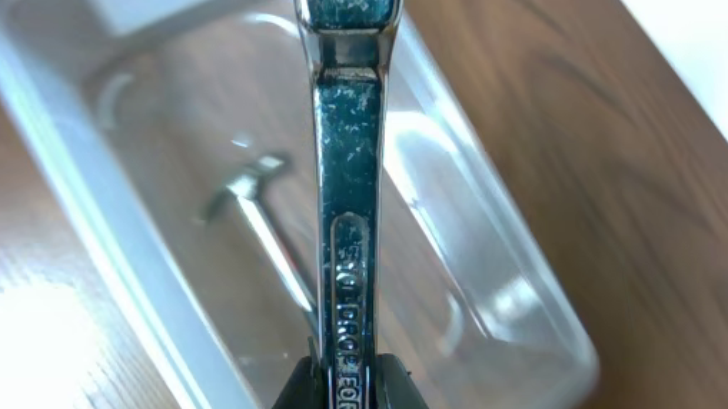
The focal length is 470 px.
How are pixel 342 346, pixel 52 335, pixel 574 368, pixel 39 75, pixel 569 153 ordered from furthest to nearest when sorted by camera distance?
pixel 569 153
pixel 574 368
pixel 39 75
pixel 52 335
pixel 342 346

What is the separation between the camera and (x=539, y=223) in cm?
35.6

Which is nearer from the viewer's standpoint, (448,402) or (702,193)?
(448,402)

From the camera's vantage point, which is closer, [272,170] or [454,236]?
[272,170]

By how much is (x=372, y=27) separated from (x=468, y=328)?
29.8 cm

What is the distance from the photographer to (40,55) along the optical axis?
301mm

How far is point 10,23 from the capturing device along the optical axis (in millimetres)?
301

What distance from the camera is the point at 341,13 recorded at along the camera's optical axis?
6.4cm

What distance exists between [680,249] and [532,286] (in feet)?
0.436

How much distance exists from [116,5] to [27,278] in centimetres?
19.2

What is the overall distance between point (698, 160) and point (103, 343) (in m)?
0.470

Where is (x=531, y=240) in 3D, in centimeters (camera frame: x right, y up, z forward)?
(12.5, -2.8, 35.2)

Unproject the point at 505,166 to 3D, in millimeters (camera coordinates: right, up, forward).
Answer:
(107, 28, 357)

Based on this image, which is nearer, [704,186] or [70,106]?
[70,106]

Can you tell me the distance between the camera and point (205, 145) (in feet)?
1.021

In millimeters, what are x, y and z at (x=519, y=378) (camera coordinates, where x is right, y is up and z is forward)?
(113, -126, 335)

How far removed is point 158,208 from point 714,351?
432mm

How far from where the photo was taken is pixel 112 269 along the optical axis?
0.951 ft

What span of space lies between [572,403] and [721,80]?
264mm

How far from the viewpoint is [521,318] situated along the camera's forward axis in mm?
341

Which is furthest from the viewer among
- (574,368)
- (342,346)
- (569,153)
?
(569,153)

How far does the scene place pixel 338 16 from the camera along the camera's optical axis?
64 millimetres

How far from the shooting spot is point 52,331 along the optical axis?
27.7 centimetres
